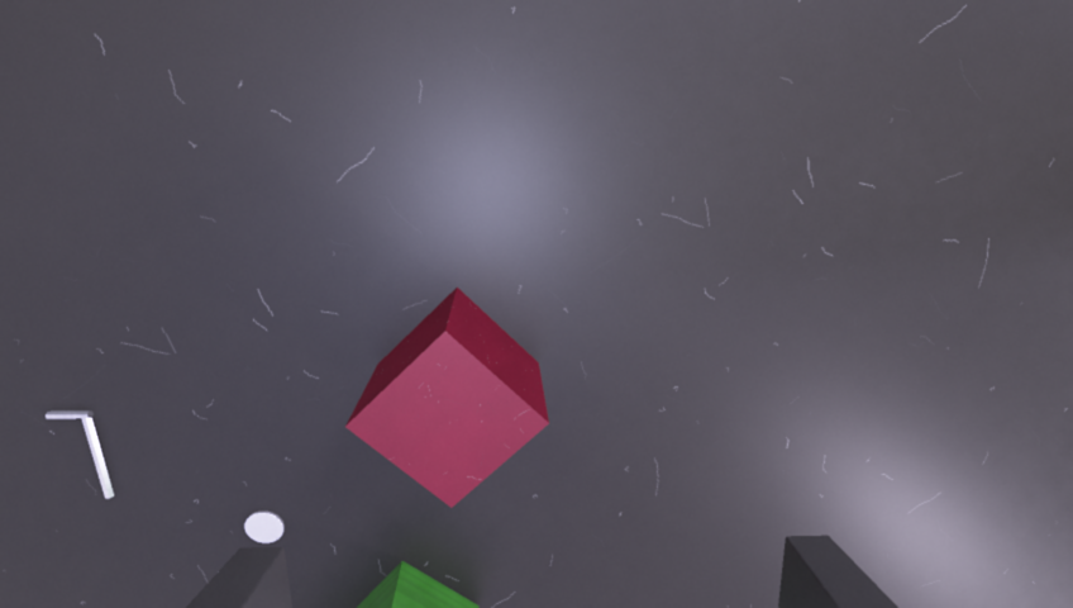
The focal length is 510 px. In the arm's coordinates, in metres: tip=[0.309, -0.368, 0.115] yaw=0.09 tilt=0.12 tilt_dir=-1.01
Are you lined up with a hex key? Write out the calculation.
Hex key: at (93, 445)
Going straight down, the gripper lands at: (514, 321)
Error right in the picture ~ -0.217 m
Error up in the picture ~ -0.059 m
Picture right, in the arm's axes = (cos(yaw), sin(yaw)) = (cos(0.09), sin(0.09)) = (0.996, 0.090)
Picture up, in the arm's axes = (-sin(yaw), cos(yaw)) = (-0.090, 0.996)
Move = error right * picture right + error up * picture up = -0.217 * (0.996, 0.090) + (-0.059) * (-0.090, 0.996) = (-0.211, -0.078) m
Goal = tip + move = (0.309, -0.368) + (-0.211, -0.078) = (0.098, -0.446) m
Length of the move = sqrt((-0.211)**2 + (-0.078)**2) = 0.225 m
Lined up (within 0.02 m)? 0.225 >= 0.02, so no
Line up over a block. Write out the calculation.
Block: at (452, 400)
Going straight down, the gripper lands at: (514, 321)
Error right in the picture ~ -0.027 m
Error up in the picture ~ -0.012 m
Picture right, in the arm's axes = (cos(yaw), sin(yaw)) = (cos(0.09), sin(0.09)) = (0.996, 0.090)
Picture up, in the arm's axes = (-sin(yaw), cos(yaw)) = (-0.090, 0.996)
Move = error right * picture right + error up * picture up = -0.027 * (0.996, 0.090) + (-0.012) * (-0.090, 0.996) = (-0.026, -0.014) m
Goal = tip + move = (0.309, -0.368) + (-0.026, -0.014) = (0.283, -0.382) m
Length of the move = sqrt((-0.026)**2 + (-0.014)**2) = 0.030 m
Lined up before the move (within 0.02 m)? 0.030 >= 0.02, so no
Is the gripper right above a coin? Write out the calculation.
Coin: at (265, 526)
Going straight down, the gripper lands at: (514, 321)
Error right in the picture ~ -0.142 m
Error up in the picture ~ -0.117 m
Picture right, in the arm's axes = (cos(yaw), sin(yaw)) = (cos(0.09), sin(0.09)) = (0.996, 0.090)
Picture up, in the arm's axes = (-sin(yaw), cos(yaw)) = (-0.090, 0.996)
Move = error right * picture right + error up * picture up = -0.142 * (0.996, 0.090) + (-0.117) * (-0.090, 0.996) = (-0.131, -0.129) m
Goal = tip + move = (0.309, -0.368) + (-0.131, -0.129) = (0.178, -0.497) m
Length of the move = sqrt((-0.131)**2 + (-0.129)**2) = 0.184 m
Lined up (within 0.02 m)? 0.184 >= 0.02, so no
